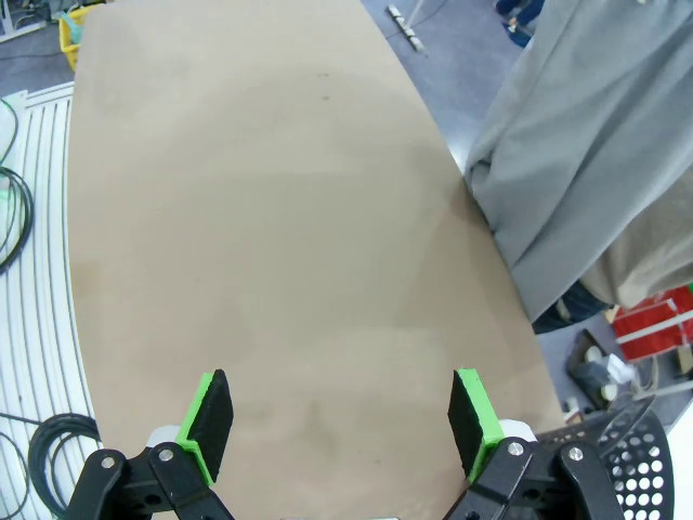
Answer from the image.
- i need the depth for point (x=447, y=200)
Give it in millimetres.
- 589 mm
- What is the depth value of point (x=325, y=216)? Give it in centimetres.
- 51.6 cm
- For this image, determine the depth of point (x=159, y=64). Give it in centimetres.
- 52.5 cm
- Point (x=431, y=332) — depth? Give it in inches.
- 19.8 in
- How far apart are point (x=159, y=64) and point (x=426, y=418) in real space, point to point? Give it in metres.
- 0.659 m
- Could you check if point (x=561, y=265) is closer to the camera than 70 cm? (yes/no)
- yes
